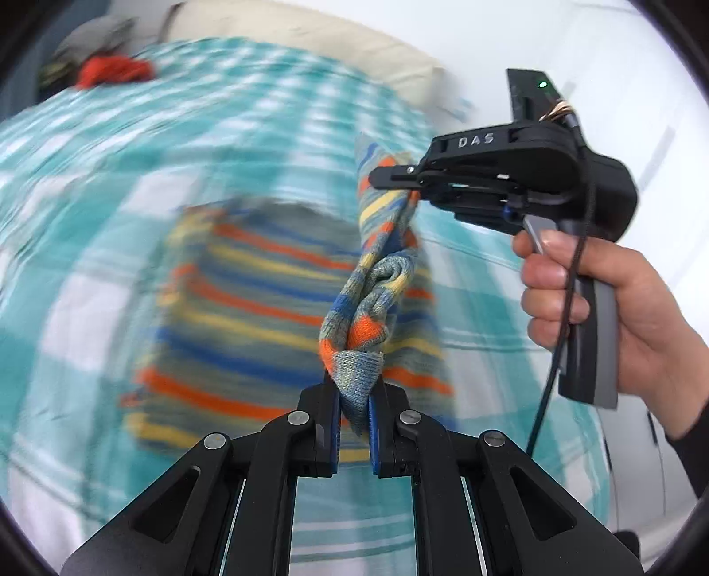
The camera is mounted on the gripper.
camera depth of the surface at (156, 465):
10.1 cm.
camera depth of the surface at (231, 377):
15.6 cm.
camera depth of the surface at (271, 248):
24.9 cm.
camera depth of the surface at (247, 154):
33.4 cm.
